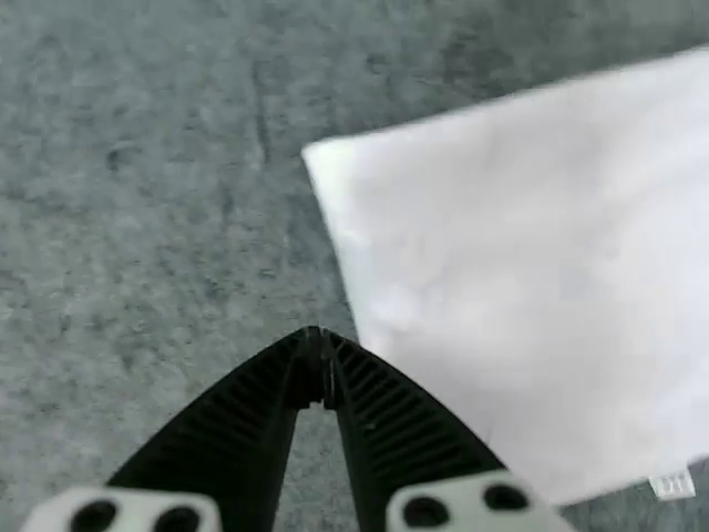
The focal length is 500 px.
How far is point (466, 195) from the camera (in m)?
0.189
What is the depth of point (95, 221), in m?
0.180
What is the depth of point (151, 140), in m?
0.178
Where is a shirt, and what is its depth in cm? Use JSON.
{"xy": [521, 267], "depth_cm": 19.3}
